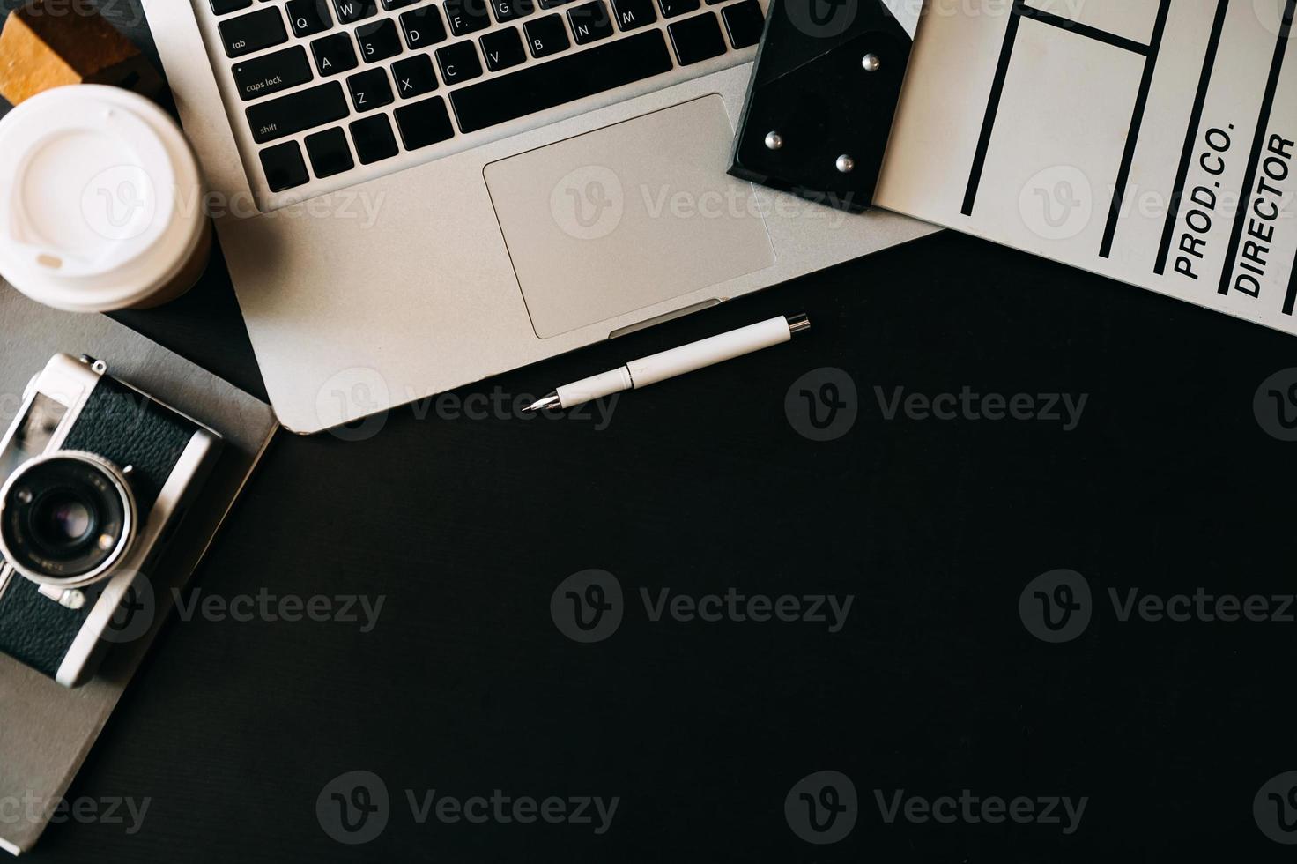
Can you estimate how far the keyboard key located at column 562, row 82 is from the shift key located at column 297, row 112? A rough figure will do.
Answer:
approximately 11 centimetres
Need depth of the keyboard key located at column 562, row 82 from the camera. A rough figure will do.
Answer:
approximately 51 centimetres
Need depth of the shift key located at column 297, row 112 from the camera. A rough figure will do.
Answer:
approximately 50 centimetres
